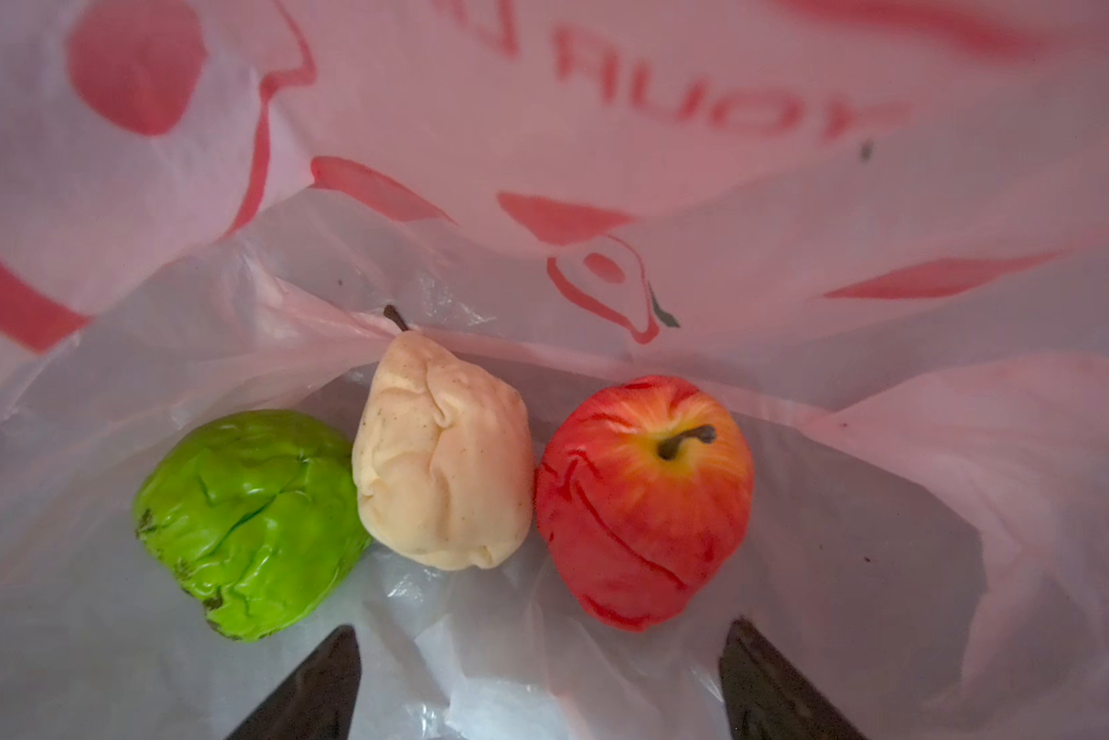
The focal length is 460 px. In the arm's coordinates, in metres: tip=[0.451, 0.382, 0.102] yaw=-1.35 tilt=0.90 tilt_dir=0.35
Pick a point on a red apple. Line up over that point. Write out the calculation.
Red apple: at (645, 498)
Going straight down, the gripper lands at: (569, 635)
Gap right in the picture ≈ 0.029 m
Gap up in the picture ≈ 0.037 m
Picture right, in the arm's axes = (cos(yaw), sin(yaw)) = (cos(-1.35), sin(-1.35)) = (0.219, -0.976)
Picture up, in the arm's axes = (-sin(yaw), cos(yaw)) = (0.976, 0.219)
Move = gap right × picture right + gap up × picture up = 0.029 × (0.219, -0.976) + 0.037 × (0.976, 0.219) = (0.042, -0.020) m
New position = tip + move = (0.451, 0.382) + (0.042, -0.020) = (0.493, 0.362) m
Distance to move = √(0.042² + (-0.020)²) = 0.047 m
Already lined up (within 0.02 m)? 0.047 ≥ 0.02, so no
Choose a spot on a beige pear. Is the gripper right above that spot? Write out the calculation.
Beige pear: at (443, 456)
Going straight down, the gripper lands at: (569, 635)
Gap right in the picture ≈ -0.035 m
Gap up in the picture ≈ 0.052 m
Picture right, in the arm's axes = (cos(yaw), sin(yaw)) = (cos(-1.35), sin(-1.35)) = (0.219, -0.976)
Picture up, in the arm's axes = (-sin(yaw), cos(yaw)) = (0.976, 0.219)
Move = gap right × picture right + gap up × picture up = -0.035 × (0.219, -0.976) + 0.052 × (0.976, 0.219) = (0.043, 0.046) m
New position = tip + move = (0.451, 0.382) + (0.043, 0.046) = (0.494, 0.428) m
Distance to move = √(0.043² + 0.046²) = 0.063 m
Lined up (within 0.02 m)? 0.063 ≥ 0.02, so no
